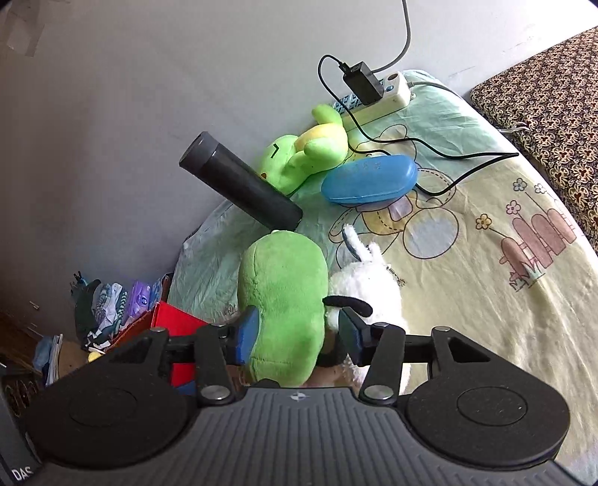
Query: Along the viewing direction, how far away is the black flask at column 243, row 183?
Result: About 39.0 cm
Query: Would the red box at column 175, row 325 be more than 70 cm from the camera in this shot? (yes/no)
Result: No
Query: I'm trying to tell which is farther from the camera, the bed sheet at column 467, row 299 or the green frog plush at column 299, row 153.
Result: The green frog plush
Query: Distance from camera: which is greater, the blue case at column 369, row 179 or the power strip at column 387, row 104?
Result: The power strip
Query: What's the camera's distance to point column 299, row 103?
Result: About 55.4 cm
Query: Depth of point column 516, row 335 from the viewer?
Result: About 16.8 cm
